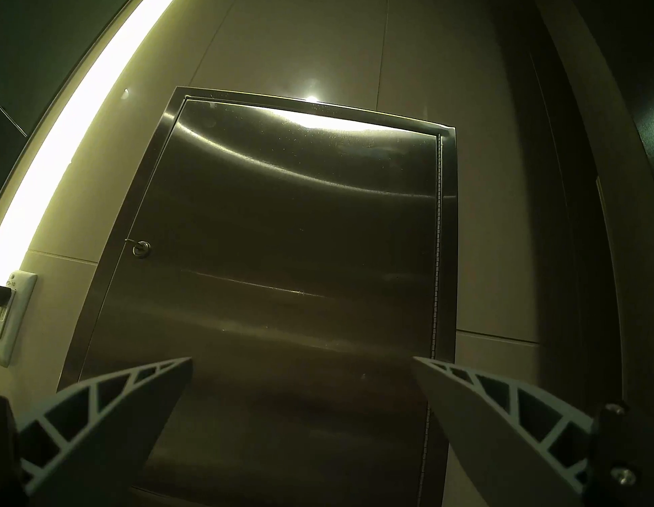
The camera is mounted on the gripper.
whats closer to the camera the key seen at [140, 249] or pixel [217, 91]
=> The key seen at [140, 249] is closer.
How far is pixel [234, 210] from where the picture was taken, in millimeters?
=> The camera is 408 millimeters from pixel [234, 210].
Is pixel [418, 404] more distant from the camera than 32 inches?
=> no
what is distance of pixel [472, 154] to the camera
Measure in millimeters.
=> Pixel [472, 154] sits about 483 millimeters away.
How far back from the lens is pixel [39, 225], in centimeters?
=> The depth is 38.4 centimeters.
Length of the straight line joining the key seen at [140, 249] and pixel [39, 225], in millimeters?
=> My estimate is 169 millimeters.
